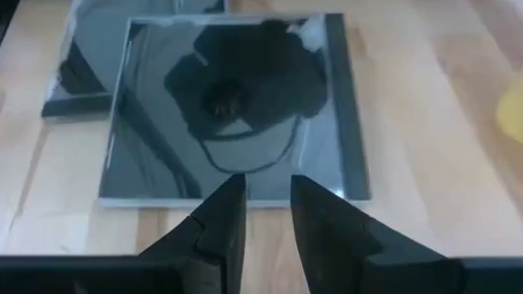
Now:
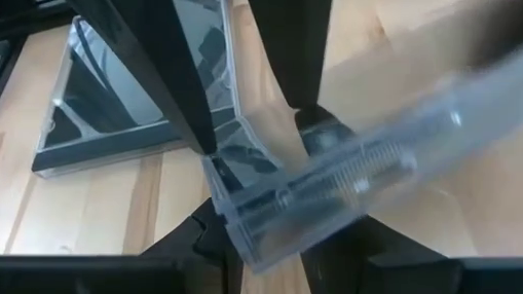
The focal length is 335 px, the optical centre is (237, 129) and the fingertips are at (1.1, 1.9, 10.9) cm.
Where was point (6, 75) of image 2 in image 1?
[0, 34]
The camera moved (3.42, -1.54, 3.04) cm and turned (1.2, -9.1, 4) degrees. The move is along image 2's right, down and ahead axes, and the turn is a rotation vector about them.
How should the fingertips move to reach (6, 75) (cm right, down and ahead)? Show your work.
In image 1: (0, 34)
Lens distortion: small
Without the rotation = (0, 34) rotated by (-1.2, 9.1, -4) degrees = (68, 63)
Disparity in x = 68 − 6 = 62 px
Pixels from centre = 68 − 237 = -169 px
Depth = (focal length × move right − pixels from centre × move ahead) ÷ disparity = (335 × 3.42 − (-169) × 3.04) ÷ 62 = (1145.7 − (-513.76)) ÷ 62 = 1659.46 ÷ 62 = 26.8 cm
Right of the camera ≈ -18.7 cm
Down from the camera ≈ -4.4 cm
Offset = (right, down, depth) − fingertips = (-18.7, -4.4, 26.8) − (1.1, 1.9, 10.9) = (-19.8, -6.3, 15.9) cm
Would the fingertips close on that exact spot? no
